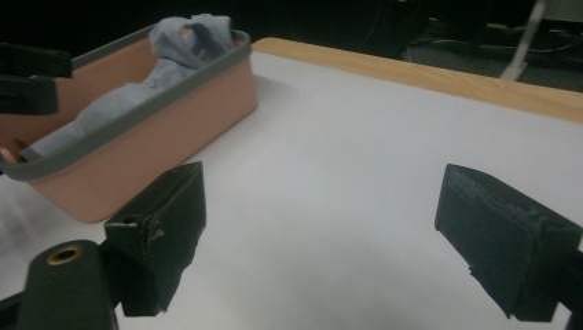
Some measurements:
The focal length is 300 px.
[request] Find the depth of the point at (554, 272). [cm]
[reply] 6.2
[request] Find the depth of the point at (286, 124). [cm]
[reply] 36.0
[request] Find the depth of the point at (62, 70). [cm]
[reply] 27.3
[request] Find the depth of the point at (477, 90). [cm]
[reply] 38.9
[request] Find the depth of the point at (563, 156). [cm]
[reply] 26.8
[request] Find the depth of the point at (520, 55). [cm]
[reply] 135.0
